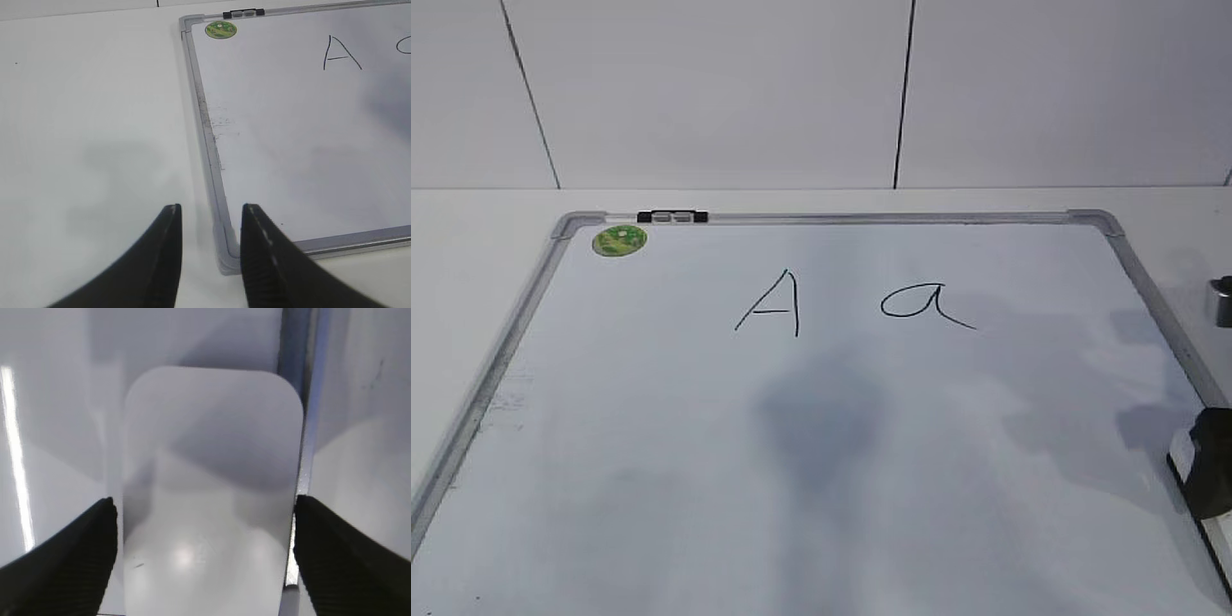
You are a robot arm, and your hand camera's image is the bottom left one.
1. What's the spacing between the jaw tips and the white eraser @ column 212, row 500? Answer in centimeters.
Approximately 1.2 centimeters
